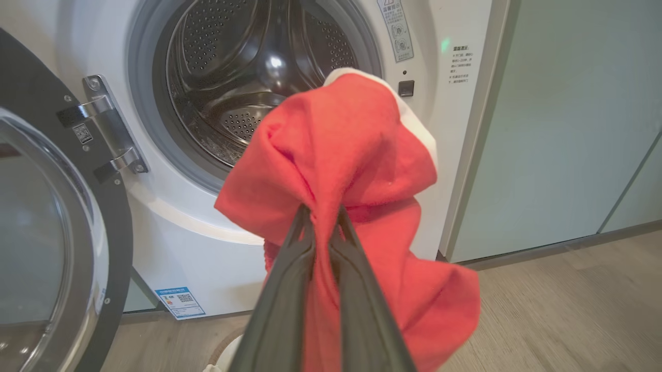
> Depth to the surface at [432, 118], please. Don't use digits.
thirty-six centimetres
> How far apart, point to point, are the surface at [581, 264] and the surface at [83, 31]? Don't use digits.
one hundred nine centimetres
> Work out how far the surface at [83, 31] is from the camera's viewpoint. Don't use digits.
twenty-seven centimetres
> Using depth, how far is the surface at [432, 118] from the surface at [317, 47]? Don't use digits.
nineteen centimetres
> How far is the surface at [128, 246] from the surface at [581, 295]? Don't use digits.
ninety-two centimetres
> At what distance from the camera does the surface at [581, 295] appear? Don't use digits.
fifty-seven centimetres
